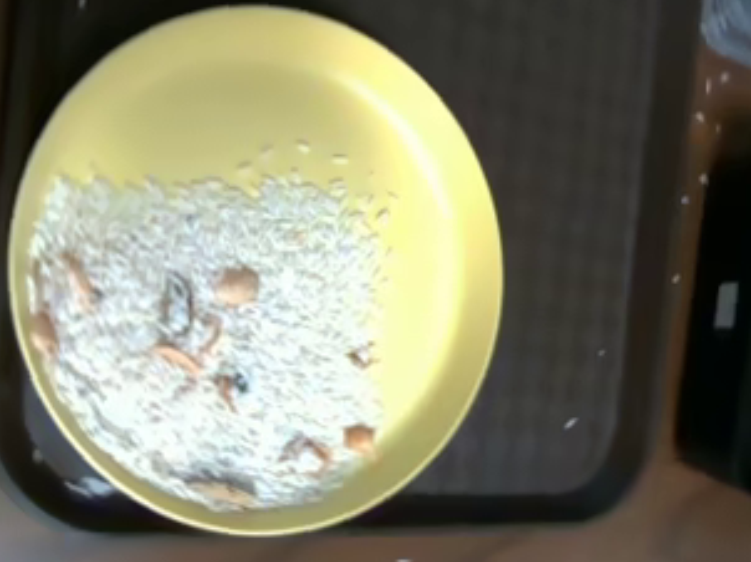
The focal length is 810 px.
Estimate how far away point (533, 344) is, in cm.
37.2
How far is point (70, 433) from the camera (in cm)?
25.0
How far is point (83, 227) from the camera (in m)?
0.262
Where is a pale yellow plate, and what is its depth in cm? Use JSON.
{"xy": [252, 90], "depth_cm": 29.0}
